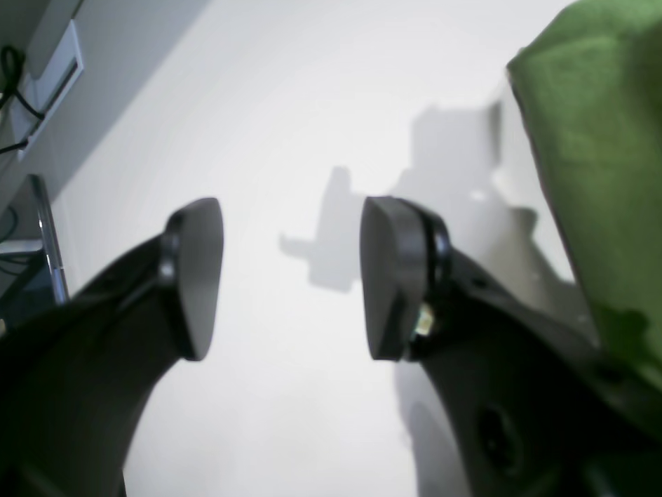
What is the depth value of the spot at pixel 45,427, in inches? 2.0 inches
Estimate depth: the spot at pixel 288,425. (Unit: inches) 11.3 inches
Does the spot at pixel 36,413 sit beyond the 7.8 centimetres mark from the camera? no
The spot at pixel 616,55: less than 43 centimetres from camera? yes
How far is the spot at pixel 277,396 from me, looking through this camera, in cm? 29.2 centimetres
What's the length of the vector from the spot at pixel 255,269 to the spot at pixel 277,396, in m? 0.100 metres
